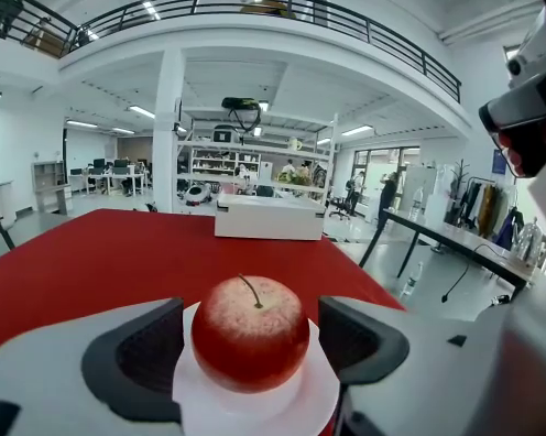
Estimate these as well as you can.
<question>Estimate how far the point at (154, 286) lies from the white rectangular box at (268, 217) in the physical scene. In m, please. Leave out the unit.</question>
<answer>0.248</answer>
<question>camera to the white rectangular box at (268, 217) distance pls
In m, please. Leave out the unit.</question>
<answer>0.356</answer>
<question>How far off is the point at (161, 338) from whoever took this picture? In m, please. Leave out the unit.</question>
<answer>0.056</answer>
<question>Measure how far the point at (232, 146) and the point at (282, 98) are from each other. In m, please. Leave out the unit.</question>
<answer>2.592</answer>
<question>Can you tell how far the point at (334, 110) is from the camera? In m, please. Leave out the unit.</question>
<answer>3.686</answer>
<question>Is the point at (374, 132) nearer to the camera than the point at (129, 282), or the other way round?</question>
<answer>point at (129, 282)</answer>
